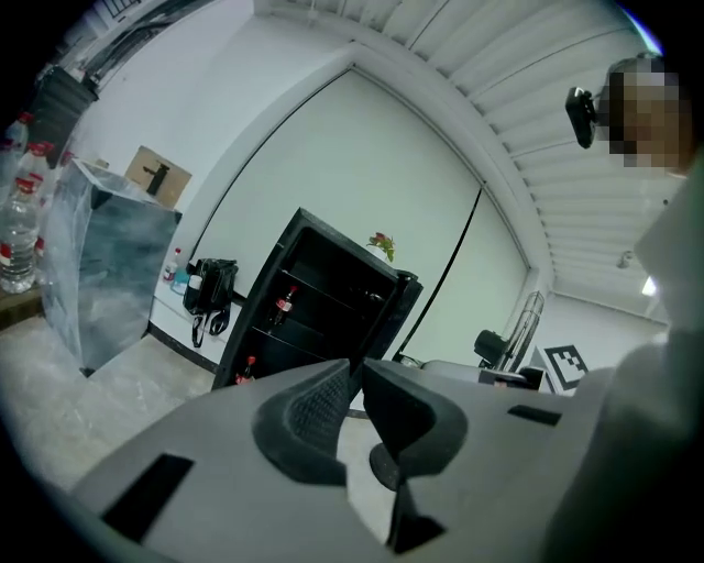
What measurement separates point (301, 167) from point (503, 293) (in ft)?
8.534

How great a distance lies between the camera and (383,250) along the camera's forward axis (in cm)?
65.9

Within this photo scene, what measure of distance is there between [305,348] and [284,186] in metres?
0.961

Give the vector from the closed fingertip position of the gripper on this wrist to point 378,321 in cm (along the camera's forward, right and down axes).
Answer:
(38.2, 6.8, 7.4)

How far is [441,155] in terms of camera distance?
1211mm

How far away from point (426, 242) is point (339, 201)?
2.460 feet

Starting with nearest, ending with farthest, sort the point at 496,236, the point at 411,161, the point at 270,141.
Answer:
the point at 270,141 → the point at 411,161 → the point at 496,236

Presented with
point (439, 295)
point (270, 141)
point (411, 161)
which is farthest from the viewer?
point (439, 295)

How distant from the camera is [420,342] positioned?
1.406 meters

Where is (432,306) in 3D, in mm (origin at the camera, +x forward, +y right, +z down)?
(1381, 701, 236)

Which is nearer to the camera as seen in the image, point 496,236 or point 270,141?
point 270,141

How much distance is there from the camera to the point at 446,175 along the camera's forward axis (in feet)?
4.086

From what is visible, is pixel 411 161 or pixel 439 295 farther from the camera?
pixel 439 295

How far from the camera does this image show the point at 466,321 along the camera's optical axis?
1562 millimetres

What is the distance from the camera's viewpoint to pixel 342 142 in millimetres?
972

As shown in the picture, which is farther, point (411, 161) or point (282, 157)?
point (411, 161)

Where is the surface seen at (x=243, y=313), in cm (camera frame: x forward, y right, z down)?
(38.2, -28.8, 9.0)

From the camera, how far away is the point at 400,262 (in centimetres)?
121.6

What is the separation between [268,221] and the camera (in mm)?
935

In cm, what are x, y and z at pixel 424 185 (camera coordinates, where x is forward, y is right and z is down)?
(118.8, 57.2, -77.5)

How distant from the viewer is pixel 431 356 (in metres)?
1.484

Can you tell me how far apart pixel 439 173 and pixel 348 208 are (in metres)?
0.938

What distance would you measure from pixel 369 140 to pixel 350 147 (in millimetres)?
176

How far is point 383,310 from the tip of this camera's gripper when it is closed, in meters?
0.396

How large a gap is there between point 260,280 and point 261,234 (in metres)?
0.705

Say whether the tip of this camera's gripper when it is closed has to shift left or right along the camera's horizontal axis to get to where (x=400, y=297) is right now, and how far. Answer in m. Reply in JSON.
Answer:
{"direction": "right", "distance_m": 0.127}

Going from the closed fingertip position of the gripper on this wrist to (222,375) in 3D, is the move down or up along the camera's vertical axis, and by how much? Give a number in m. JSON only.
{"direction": "down", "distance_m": 0.233}
